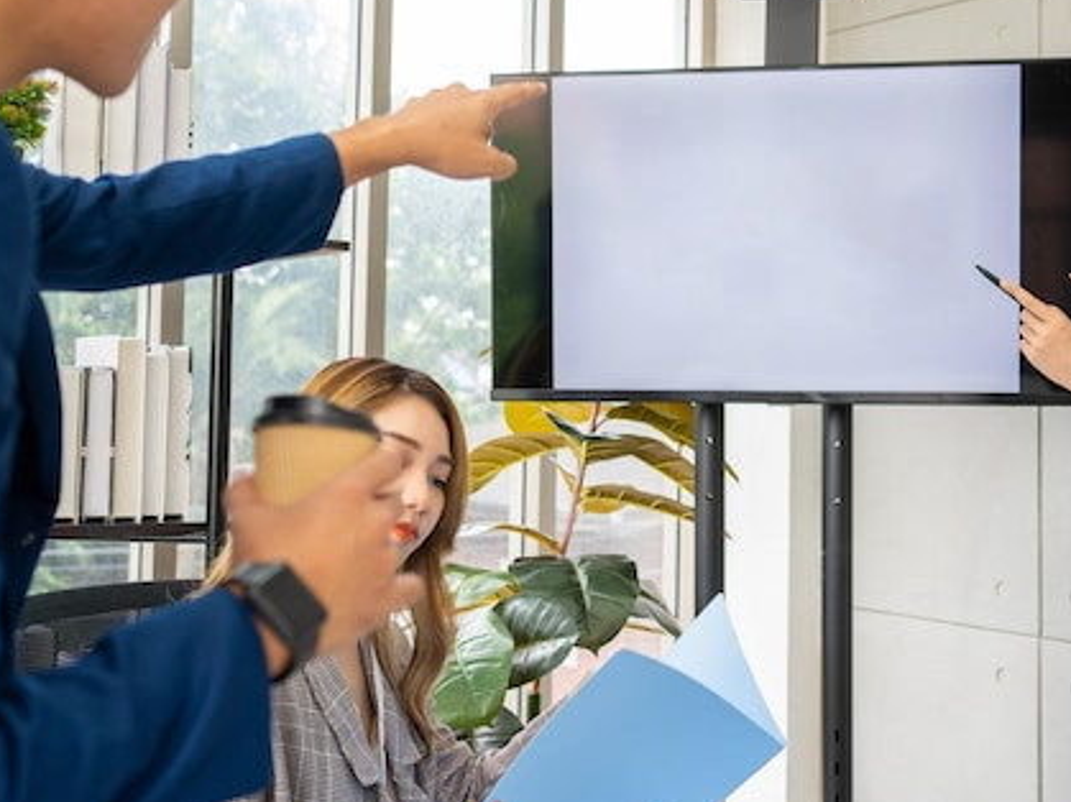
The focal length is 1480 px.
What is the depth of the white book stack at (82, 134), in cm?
257.8
